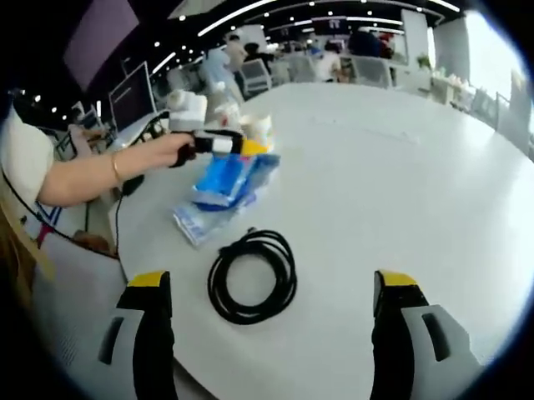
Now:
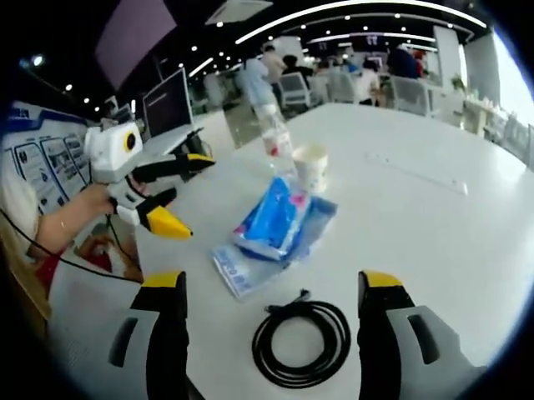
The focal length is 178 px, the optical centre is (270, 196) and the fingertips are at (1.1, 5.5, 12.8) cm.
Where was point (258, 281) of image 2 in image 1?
[211, 228]
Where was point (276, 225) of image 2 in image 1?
[226, 179]
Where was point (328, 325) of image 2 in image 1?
[274, 255]
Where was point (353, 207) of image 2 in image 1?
[299, 161]
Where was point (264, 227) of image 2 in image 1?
[215, 182]
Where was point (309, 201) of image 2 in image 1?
[256, 157]
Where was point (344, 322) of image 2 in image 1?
[288, 248]
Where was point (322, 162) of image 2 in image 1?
[265, 124]
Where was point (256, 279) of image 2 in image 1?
[210, 227]
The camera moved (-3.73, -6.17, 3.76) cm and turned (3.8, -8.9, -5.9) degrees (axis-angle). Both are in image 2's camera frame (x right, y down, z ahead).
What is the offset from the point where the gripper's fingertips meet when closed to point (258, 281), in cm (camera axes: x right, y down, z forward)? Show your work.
Same point in image 1: (211, 228)
Lens distortion: too large to triangulate
Estimated depth ≈ 23.0 cm
Right of the camera ≈ -1.7 cm
Down from the camera ≈ 12.0 cm
From the fingertips = (right, down, depth) − fingertips = (-1.7, 12.0, 23.0) − (1.1, 5.5, 12.8) = (-2.8, 6.5, 10.2) cm
Between the fingers? no
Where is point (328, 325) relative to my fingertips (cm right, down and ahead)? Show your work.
Same point in image 1: (274, 255)
Lens distortion: too large to triangulate
Estimated depth ≈ 15.6 cm
Right of the camera ≈ 6.6 cm
Down from the camera ≈ 14.8 cm
From the fingertips = (right, down, depth) − fingertips = (6.6, 14.8, 15.6) − (1.1, 5.5, 12.8) = (5.5, 9.3, 2.8) cm
Between the fingers? no
